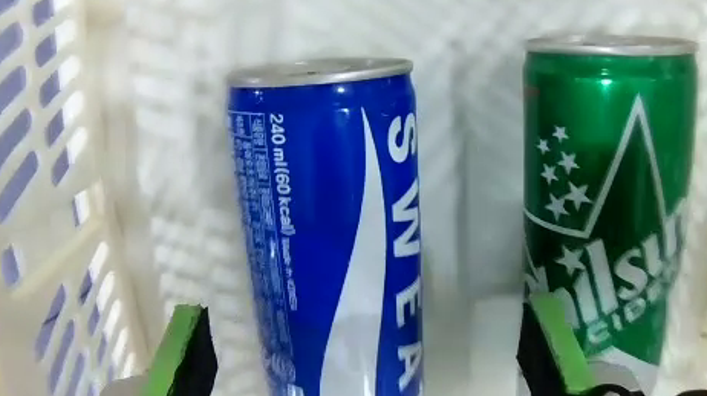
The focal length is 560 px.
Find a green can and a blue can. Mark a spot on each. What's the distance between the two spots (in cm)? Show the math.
Green can: pixel (606, 198), depth ≈ 13.7 cm
Blue can: pixel (331, 274), depth ≈ 14.0 cm
Difference across the image ≈ 7.4 cm
Depth difference = 14.0 − 13.7 = 0.3 cm
Straight-line distance = √(difference across the image² + depth difference²) = √(7.4² + 0.3²) = 7.4 cm
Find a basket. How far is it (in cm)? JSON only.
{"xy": [32, 90], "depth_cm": 13.0}
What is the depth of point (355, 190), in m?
0.135
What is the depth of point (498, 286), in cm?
19.5
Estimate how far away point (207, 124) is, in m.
0.176
